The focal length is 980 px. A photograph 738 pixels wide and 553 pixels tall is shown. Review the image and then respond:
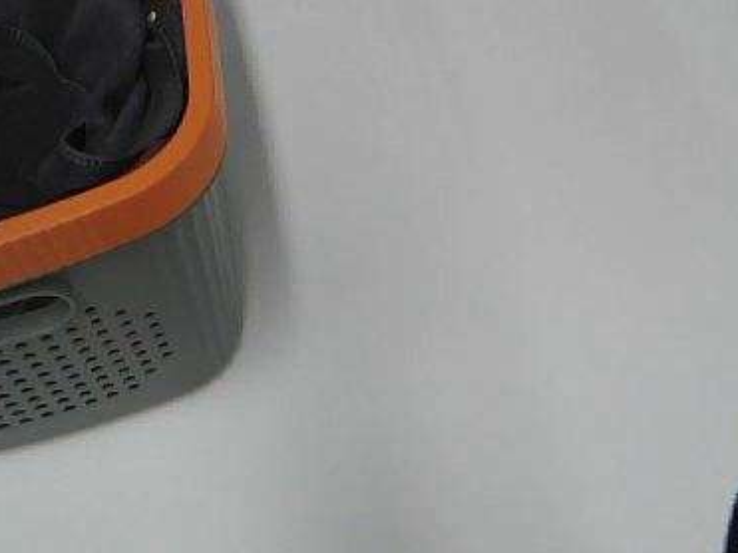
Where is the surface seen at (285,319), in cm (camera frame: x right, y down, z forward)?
(-4.4, 2.3, 52.0)

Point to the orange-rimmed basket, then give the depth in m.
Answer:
[0, 378], 0.409 m

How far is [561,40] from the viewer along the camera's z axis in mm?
616

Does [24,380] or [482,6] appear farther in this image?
[482,6]

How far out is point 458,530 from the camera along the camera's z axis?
463 millimetres

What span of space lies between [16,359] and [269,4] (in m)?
0.325

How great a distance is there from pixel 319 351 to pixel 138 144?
140 mm

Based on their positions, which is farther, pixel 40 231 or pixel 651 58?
pixel 651 58

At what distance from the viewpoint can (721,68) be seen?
23.71 inches

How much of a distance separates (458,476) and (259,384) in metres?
0.111

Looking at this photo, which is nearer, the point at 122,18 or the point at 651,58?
the point at 122,18

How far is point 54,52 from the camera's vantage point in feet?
1.712

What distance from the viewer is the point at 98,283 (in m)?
0.372

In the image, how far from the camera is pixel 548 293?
52.6 centimetres

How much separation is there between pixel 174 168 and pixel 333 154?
0.250 metres

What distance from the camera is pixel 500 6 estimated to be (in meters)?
0.631

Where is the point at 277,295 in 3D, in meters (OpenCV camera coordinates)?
(-0.049, 0.010, 0.527)

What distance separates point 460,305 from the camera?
0.523 m
